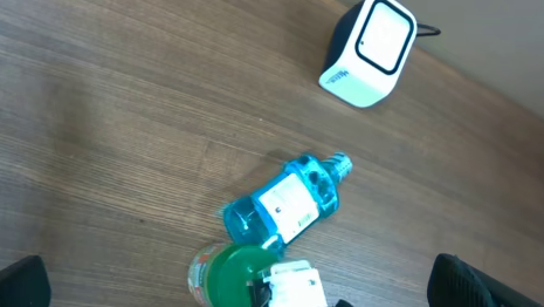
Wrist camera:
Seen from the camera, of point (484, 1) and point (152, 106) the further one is point (484, 1).
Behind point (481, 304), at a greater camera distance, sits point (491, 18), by 49.9 cm.
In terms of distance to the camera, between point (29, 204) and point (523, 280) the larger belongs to point (523, 280).
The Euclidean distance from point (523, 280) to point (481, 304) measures 70.2 cm.
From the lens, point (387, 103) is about 58.2 cm away.
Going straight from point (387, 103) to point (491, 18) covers 19.7 cm.
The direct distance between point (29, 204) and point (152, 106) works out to 15.2 cm.
